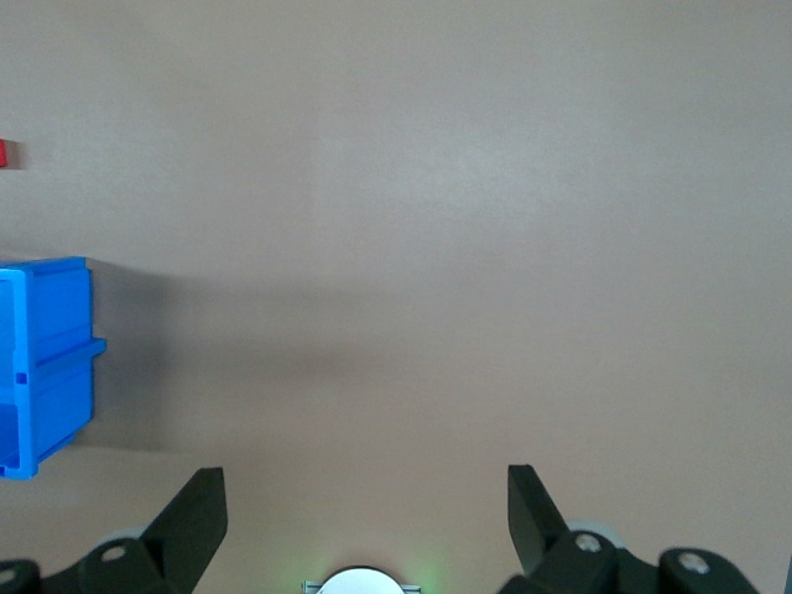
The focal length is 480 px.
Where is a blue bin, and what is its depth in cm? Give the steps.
Location: (51, 347)
Endpoints: (53, 260), (53, 453)
Apparent size = 453 - 260 = 193 px
Real size ≈ 24.5 cm
Distance from the camera = focal length * real size / apparent size = 480 * 24.5 / 193 = 60.9 cm
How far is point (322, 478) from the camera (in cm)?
72.3
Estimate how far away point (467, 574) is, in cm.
75.5
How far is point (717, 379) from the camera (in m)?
0.71
